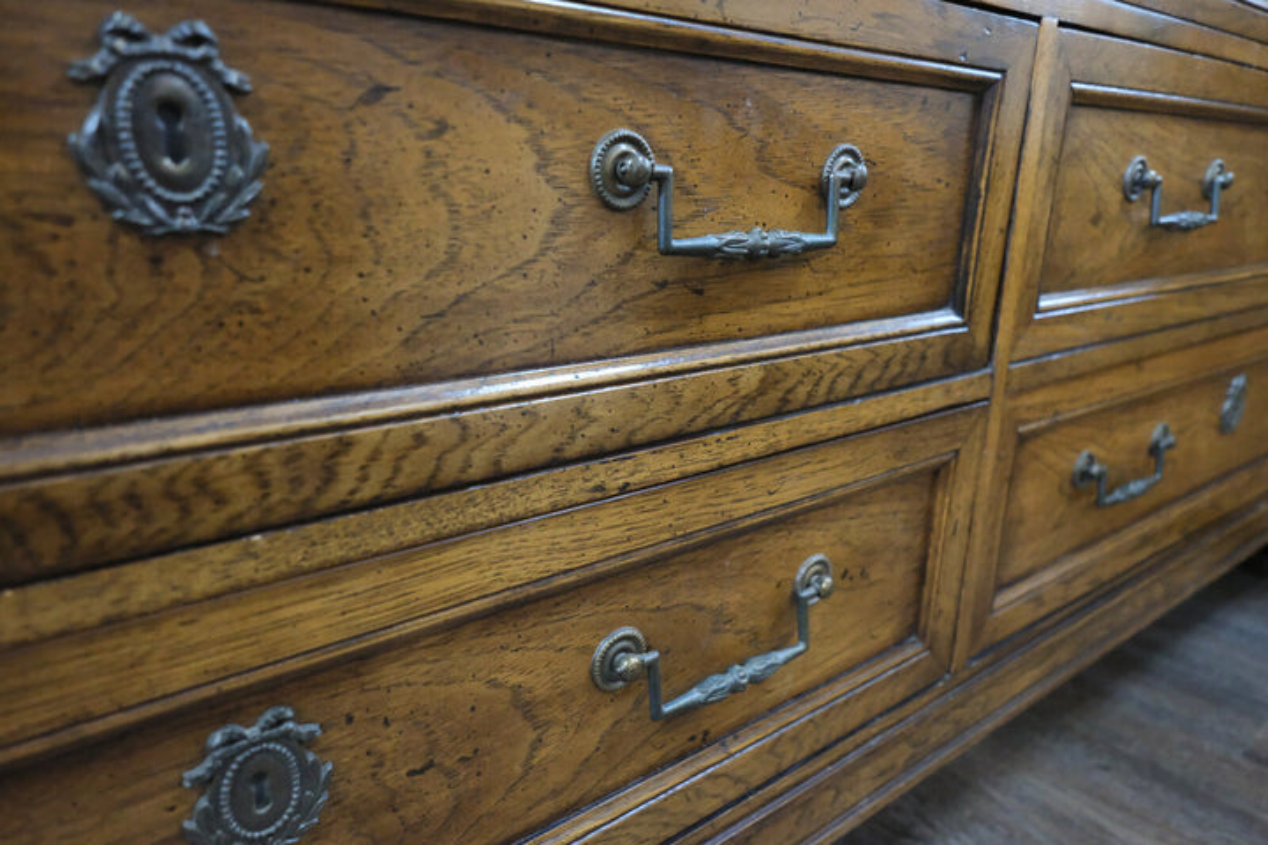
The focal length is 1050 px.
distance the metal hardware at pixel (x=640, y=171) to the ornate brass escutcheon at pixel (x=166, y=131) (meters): 0.175
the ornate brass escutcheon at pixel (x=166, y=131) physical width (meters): 0.058
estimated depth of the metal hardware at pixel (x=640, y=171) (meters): 0.419
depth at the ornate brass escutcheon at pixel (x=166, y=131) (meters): 0.329
